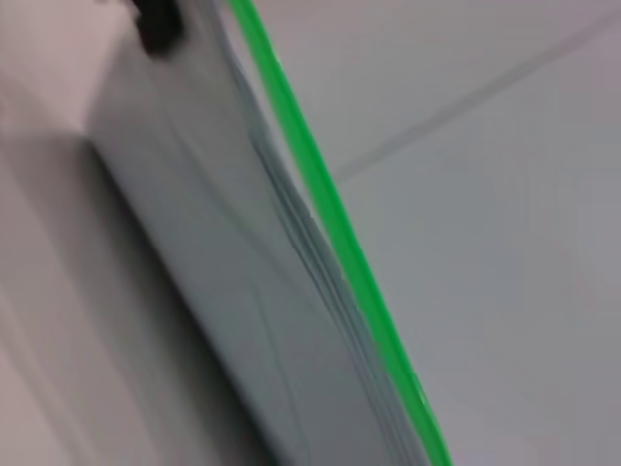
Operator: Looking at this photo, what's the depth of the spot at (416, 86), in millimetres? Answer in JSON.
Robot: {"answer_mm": 491}
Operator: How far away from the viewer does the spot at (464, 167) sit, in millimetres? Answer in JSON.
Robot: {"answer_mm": 473}
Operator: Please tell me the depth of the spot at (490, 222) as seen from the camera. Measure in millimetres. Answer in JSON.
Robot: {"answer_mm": 451}
